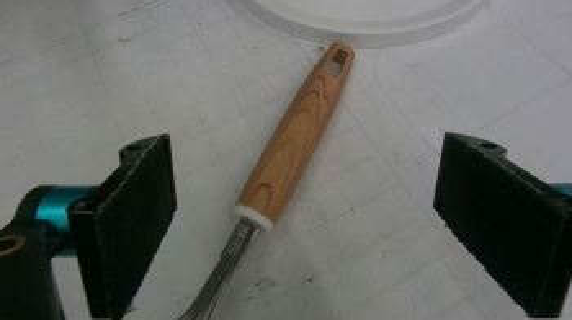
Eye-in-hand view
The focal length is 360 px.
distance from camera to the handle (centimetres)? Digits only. 17.1
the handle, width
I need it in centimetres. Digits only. 2.2
